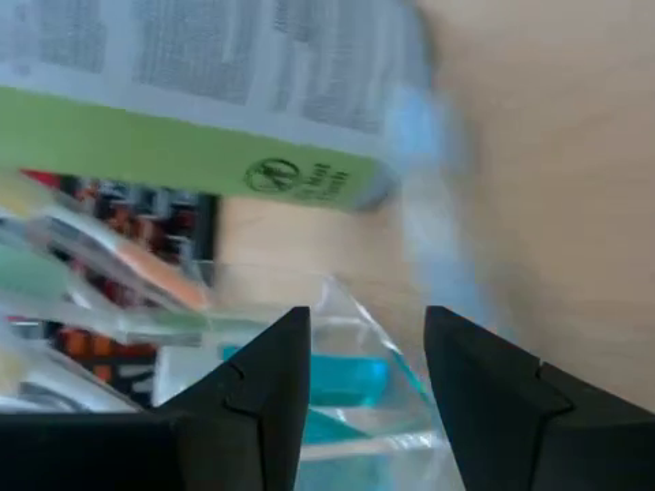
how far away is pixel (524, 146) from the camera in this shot 12.5 cm
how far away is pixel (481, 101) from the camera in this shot 14.2 cm
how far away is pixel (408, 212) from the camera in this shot 17.2 cm
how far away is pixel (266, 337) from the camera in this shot 8.5 cm
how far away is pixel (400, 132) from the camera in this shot 16.9 cm
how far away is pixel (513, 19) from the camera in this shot 13.2 cm
